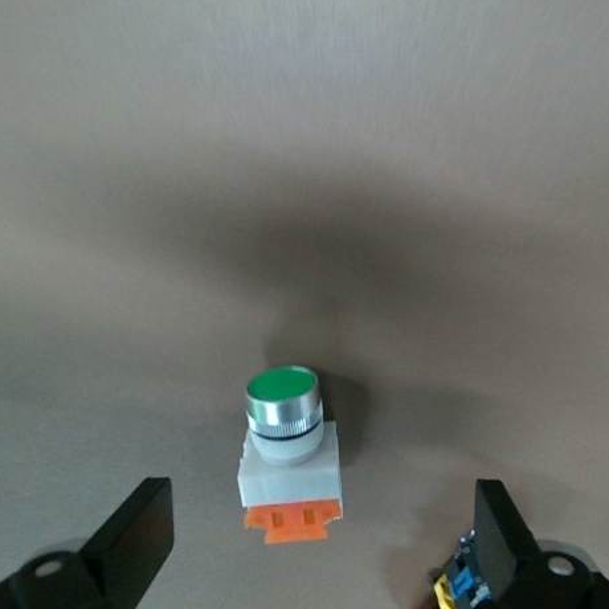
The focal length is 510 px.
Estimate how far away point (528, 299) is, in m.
0.199
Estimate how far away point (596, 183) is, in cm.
18.4
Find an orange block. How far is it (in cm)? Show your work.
Location: (287, 522)
Edge pixels: (245, 526), (339, 518)
Apparent span = √((339 - 245)² + (526 - 518)²) = 94 px
Actual span ≈ 3.6 cm
Distance = focal length · actual span / apparent span = 510 · 3.6 / 94 = 19.5 cm
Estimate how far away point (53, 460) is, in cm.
21.1
